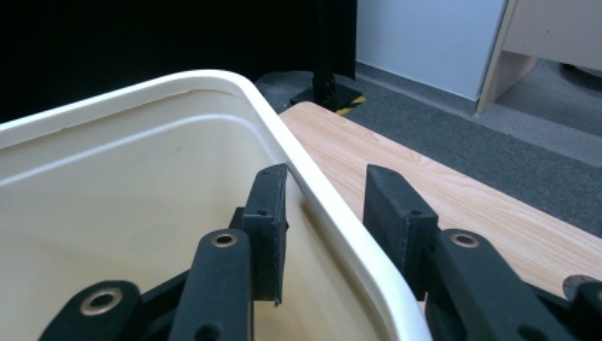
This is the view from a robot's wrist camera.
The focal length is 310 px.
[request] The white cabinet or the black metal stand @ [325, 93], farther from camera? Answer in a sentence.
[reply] My answer is the black metal stand.
